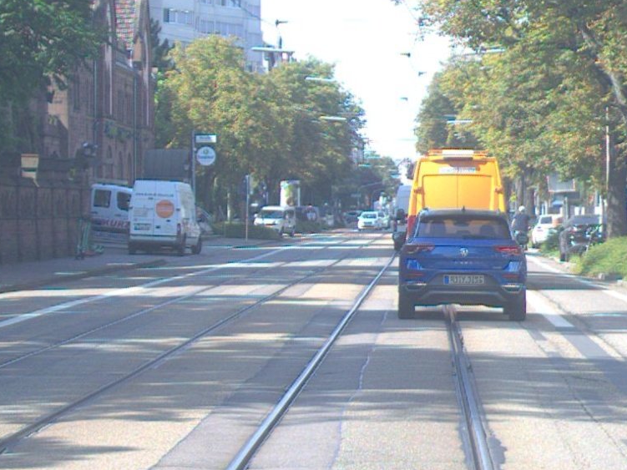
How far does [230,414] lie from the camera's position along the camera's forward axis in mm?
21380

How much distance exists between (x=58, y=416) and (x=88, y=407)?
3.61 feet

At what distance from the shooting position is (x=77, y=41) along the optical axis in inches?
2675

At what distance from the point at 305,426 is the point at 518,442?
1875 millimetres

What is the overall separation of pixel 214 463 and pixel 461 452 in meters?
1.78

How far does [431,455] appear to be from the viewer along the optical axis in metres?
17.9

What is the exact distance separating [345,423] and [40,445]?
9.23 feet

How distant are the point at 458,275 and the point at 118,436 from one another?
19433mm

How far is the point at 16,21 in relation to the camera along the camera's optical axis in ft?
218

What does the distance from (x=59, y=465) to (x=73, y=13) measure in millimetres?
51405

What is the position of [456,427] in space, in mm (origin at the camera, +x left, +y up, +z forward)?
(-1009, -1350, 20165)

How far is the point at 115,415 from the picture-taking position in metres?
21.1

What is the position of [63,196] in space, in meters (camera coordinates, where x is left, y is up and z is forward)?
(6.85, 1.03, 78.76)

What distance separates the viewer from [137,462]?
56.5ft

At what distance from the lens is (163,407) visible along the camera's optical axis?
72.3ft

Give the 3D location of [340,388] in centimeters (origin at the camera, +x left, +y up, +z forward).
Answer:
(-23, -133, 2481)

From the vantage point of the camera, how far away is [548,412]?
71.5 feet

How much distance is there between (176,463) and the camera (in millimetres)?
17279
